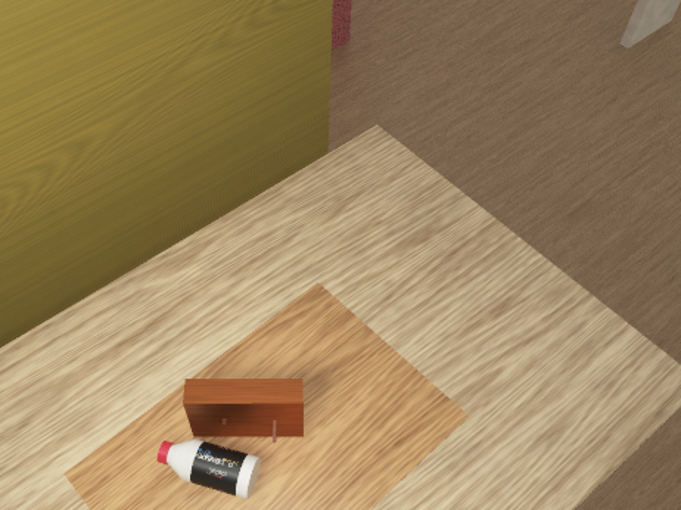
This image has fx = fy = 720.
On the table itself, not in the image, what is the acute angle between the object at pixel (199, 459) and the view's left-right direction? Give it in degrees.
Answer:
15 degrees
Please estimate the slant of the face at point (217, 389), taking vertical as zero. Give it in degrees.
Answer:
90 degrees
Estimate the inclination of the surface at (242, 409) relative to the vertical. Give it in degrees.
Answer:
3 degrees
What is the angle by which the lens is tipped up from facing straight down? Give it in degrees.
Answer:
37 degrees
